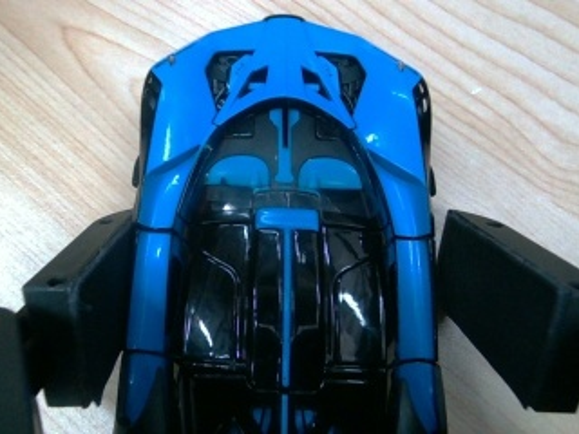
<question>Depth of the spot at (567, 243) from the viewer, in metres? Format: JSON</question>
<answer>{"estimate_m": 0.114}</answer>
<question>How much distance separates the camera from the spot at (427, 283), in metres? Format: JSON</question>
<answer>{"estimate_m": 0.077}</answer>
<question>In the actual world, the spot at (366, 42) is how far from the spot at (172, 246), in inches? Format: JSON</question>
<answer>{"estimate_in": 2.7}</answer>
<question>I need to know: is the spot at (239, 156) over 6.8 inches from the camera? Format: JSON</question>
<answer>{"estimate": false}</answer>
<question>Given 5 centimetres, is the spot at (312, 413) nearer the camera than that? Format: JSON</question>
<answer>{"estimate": false}</answer>
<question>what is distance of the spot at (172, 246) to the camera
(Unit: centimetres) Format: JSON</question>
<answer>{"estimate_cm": 7.1}</answer>
